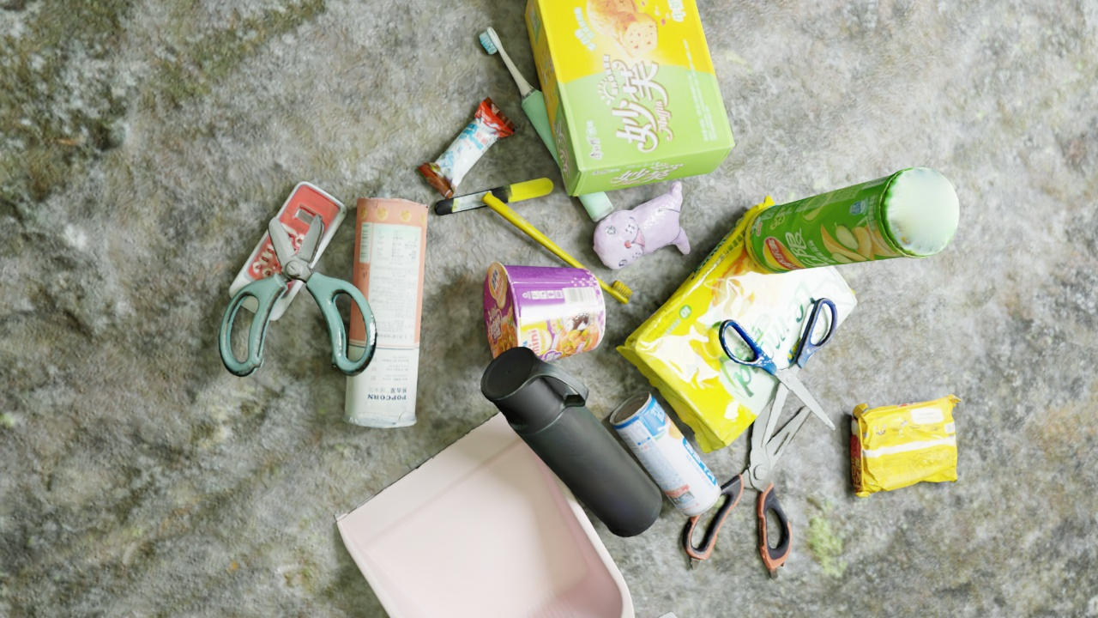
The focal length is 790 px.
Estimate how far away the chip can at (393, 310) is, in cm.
76.1
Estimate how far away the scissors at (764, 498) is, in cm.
88.1
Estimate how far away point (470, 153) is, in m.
0.78
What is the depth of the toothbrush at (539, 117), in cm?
80.6
